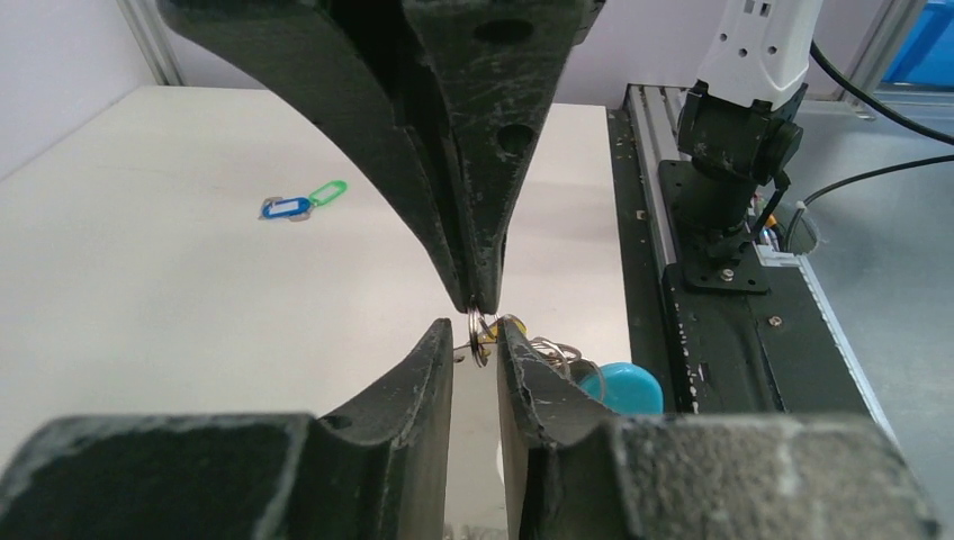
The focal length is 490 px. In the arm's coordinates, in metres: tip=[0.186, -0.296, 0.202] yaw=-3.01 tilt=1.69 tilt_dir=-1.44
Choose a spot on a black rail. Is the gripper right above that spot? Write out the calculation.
Black rail: pixel (721, 338)
Spot straight below the gripper: (474, 330)
Offset right in the picture ≈ 0.186 m
Offset up in the picture ≈ 0.144 m
Picture right, in the arm's axes = (cos(yaw), sin(yaw)) = (cos(-3.01), sin(-3.01)) = (-0.991, -0.131)
Picture up, in the arm's axes = (-sin(yaw), cos(yaw)) = (0.131, -0.991)
Move = offset right × picture right + offset up × picture up = 0.186 × (-0.991, -0.131) + 0.144 × (0.131, -0.991) = (-0.165, -0.167) m
Goal = tip + move = (0.186, -0.296) + (-0.165, -0.167) = (0.021, -0.463) m
Length of the move = √((-0.165)² + (-0.167)²) = 0.235 m
Lined up (within 0.02 m)? 0.235 ≥ 0.02, so no
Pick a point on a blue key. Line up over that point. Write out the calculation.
Blue key: pixel (287, 206)
Spot straight below the gripper: (474, 330)
Offset right in the picture ≈ -0.204 m
Offset up in the picture ≈ 0.319 m
Picture right, in the arm's axes = (cos(yaw), sin(yaw)) = (cos(-3.01), sin(-3.01)) = (-0.991, -0.131)
Picture up, in the arm's axes = (-sin(yaw), cos(yaw)) = (0.131, -0.991)
Move = offset right × picture right + offset up × picture up = -0.204 × (-0.991, -0.131) + 0.319 × (0.131, -0.991) = (0.244, -0.289) m
Goal = tip + move = (0.186, -0.296) + (0.244, -0.289) = (0.430, -0.585) m
Length of the move = √(0.244² + (-0.289)²) = 0.378 m
Lined up to begin with (within 0.02 m)? 0.378 ≥ 0.02, so no
